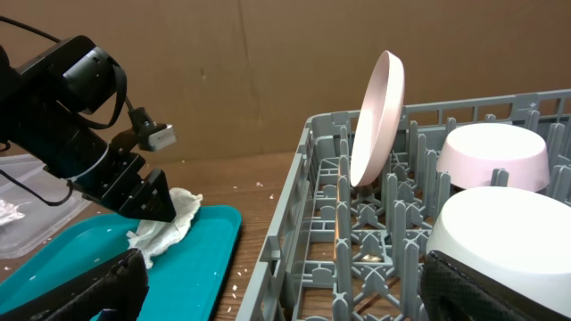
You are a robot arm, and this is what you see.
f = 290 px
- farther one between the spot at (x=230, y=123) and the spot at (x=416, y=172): the spot at (x=230, y=123)
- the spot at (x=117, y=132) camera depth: 69.8 centimetres
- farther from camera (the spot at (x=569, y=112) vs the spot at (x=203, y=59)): the spot at (x=203, y=59)
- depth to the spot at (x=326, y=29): 53.3 centimetres
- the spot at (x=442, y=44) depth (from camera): 52.1 centimetres
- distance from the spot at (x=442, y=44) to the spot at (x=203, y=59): 45.5 centimetres
